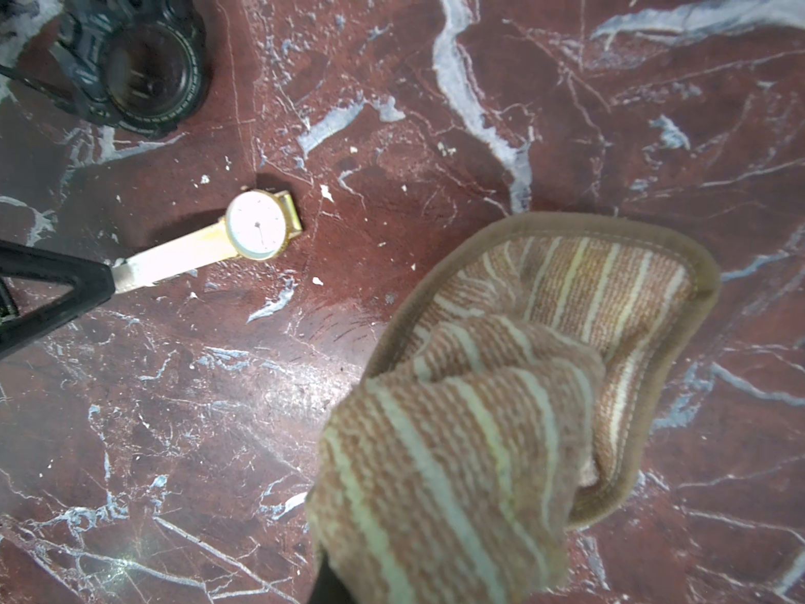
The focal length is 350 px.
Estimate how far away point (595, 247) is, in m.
0.135
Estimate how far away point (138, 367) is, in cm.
21.8
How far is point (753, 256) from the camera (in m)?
0.131
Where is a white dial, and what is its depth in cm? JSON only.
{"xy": [256, 217], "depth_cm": 16.0}
